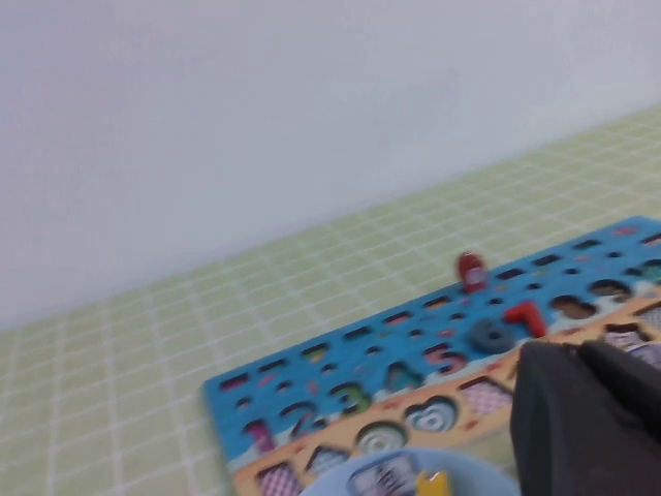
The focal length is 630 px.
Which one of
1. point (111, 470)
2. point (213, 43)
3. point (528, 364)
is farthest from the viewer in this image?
point (213, 43)

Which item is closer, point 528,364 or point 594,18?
point 528,364

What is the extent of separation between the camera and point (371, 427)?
0.40 metres

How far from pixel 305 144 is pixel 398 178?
12.8 cm

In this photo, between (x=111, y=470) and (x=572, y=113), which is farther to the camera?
(x=572, y=113)

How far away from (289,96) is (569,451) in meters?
0.63

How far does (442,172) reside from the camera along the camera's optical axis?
775 millimetres

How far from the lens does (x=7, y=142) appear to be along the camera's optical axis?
59.2 cm

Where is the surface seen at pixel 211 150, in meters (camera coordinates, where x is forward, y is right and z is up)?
(0.663, -0.128, 0.109)

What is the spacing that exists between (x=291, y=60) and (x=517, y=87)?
296 millimetres

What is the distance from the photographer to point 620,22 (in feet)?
2.62

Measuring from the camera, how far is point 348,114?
27.80 inches

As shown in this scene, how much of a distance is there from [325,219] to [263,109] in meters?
0.15

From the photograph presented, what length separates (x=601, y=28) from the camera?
2.598ft

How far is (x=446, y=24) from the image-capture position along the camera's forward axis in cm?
71.4

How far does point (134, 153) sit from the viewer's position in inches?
25.03

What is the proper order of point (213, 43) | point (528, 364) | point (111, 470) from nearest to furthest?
point (528, 364)
point (111, 470)
point (213, 43)

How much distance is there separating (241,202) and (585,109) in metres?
0.47

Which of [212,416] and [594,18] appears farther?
[594,18]

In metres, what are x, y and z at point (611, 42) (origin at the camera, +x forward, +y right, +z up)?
(0.805, 0.354, 0.269)

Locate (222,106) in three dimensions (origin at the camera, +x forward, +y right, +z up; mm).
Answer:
(651, -114, 152)

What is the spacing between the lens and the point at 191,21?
60.7 cm

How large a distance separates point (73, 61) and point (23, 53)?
0.138 ft
